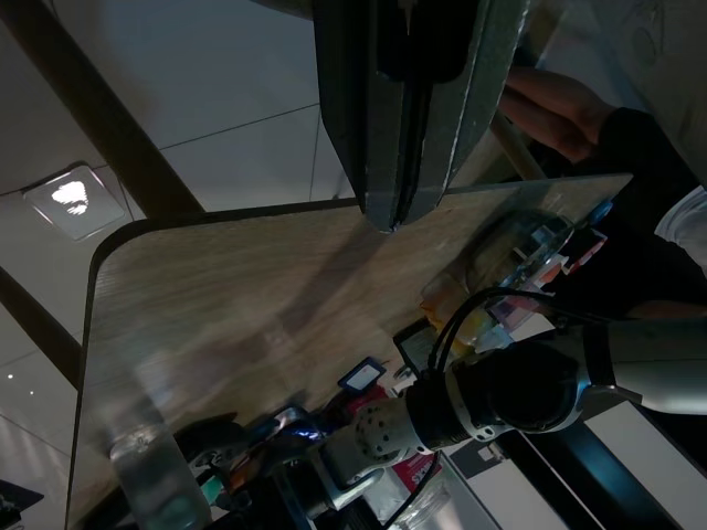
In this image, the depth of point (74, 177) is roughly 89.2 centimetres.
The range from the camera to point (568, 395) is 32.3 centimetres.
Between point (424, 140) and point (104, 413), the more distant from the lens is point (104, 413).
